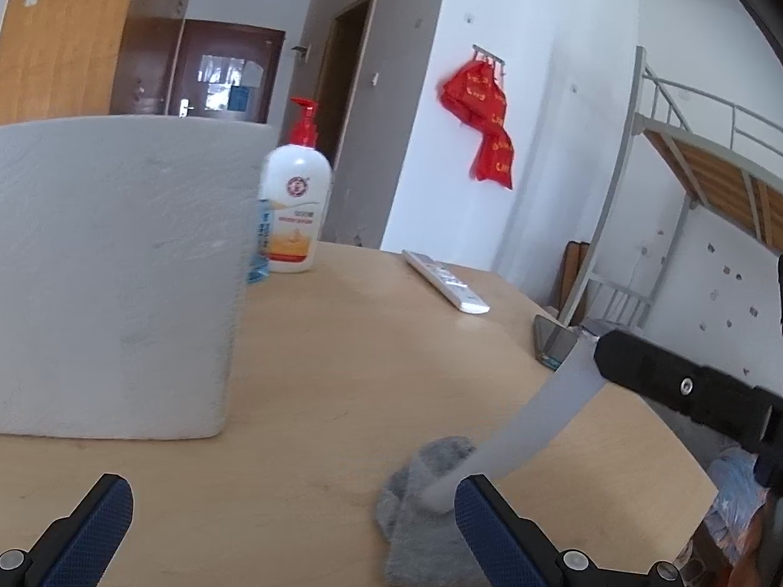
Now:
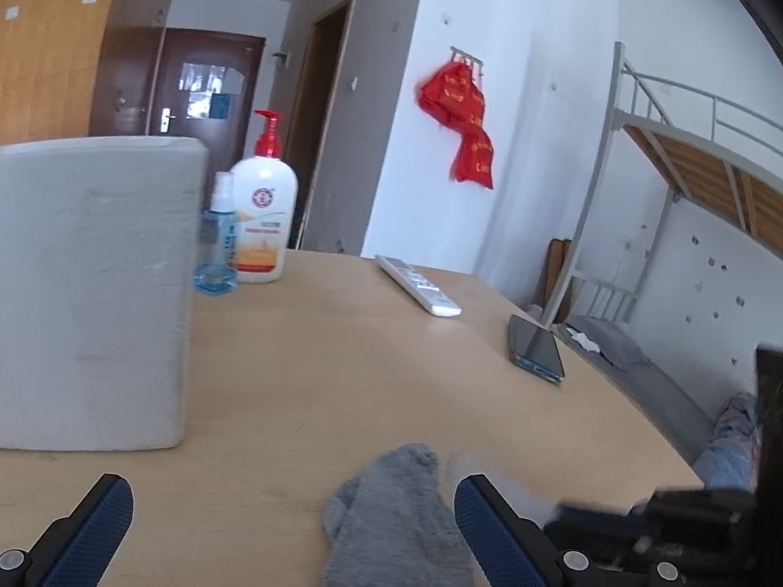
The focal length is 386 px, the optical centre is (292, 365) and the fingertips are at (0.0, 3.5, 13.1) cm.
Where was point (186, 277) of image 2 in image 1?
[245, 258]
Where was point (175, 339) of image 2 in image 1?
[228, 322]
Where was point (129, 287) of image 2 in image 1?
[183, 264]
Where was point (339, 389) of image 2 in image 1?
[377, 382]
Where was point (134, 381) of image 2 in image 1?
[180, 365]
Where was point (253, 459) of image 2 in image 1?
[296, 450]
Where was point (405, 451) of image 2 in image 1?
[448, 445]
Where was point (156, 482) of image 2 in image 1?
[196, 473]
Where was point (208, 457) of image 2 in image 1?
[250, 447]
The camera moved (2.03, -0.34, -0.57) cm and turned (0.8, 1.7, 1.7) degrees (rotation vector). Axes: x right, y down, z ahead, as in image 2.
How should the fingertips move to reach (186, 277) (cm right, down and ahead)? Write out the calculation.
Match in image 1: (245, 258)
Lens distortion: too large to triangulate
Depth by eye ≈ 15.8 cm
Right of the camera ≈ -4.5 cm
Down from the camera ≈ -3.8 cm
From the fingertips = (right, down, depth) − fingertips = (-4.5, -3.8, 15.8) − (0.0, 3.5, 13.1) = (-4.5, -7.3, 2.7) cm
Between the fingers? no
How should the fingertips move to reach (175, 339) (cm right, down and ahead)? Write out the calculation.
Match in image 1: (228, 322)
Lens distortion: too large to triangulate
Depth by eye ≈ 17.2 cm
Right of the camera ≈ -5.4 cm
Down from the camera ≈ -1.2 cm
From the fingertips = (right, down, depth) − fingertips = (-5.4, -1.2, 17.2) − (0.0, 3.5, 13.1) = (-5.4, -4.7, 4.1) cm
Between the fingers? no
